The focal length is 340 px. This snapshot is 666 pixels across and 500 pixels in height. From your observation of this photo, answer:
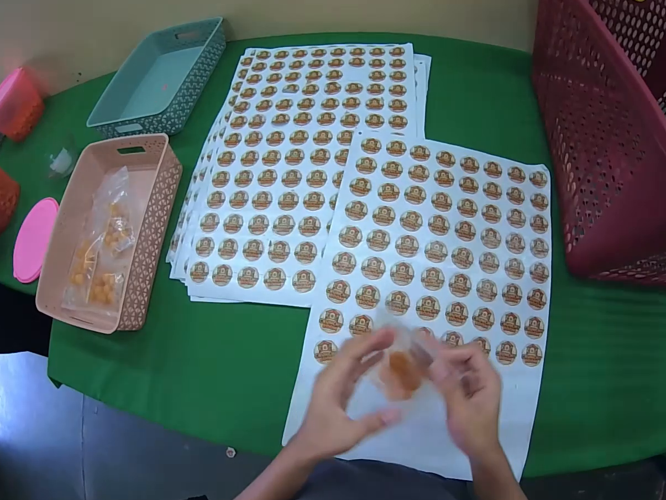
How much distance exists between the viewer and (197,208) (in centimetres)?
50.4

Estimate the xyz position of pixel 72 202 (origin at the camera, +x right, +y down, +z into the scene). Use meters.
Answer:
(-0.486, -0.097, 0.491)

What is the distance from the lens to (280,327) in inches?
17.01

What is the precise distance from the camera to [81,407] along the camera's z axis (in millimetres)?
1166

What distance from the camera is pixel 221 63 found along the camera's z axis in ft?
2.08

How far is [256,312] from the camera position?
17.42 inches

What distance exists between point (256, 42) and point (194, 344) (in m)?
0.63

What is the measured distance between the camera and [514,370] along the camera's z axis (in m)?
0.38

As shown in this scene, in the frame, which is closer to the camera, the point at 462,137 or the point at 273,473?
the point at 273,473

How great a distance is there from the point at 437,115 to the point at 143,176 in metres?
0.52

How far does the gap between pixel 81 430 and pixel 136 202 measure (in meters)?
1.42

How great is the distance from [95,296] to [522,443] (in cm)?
68.1

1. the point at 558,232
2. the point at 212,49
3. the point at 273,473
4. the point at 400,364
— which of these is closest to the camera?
the point at 273,473

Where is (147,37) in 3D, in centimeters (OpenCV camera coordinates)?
(-45.1, -52.0, 61.0)

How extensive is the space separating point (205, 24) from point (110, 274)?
585 mm

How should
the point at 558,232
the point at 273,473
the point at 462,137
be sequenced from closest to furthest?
the point at 273,473
the point at 558,232
the point at 462,137

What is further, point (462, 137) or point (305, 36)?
point (305, 36)

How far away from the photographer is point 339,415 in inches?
9.93

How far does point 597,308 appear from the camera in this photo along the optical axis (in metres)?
0.37

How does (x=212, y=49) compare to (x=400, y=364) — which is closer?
(x=400, y=364)

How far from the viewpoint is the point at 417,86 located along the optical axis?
54.5cm

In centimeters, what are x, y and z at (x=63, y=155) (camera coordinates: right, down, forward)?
(-61.9, -22.7, 57.3)

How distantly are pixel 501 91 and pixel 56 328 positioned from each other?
946 mm
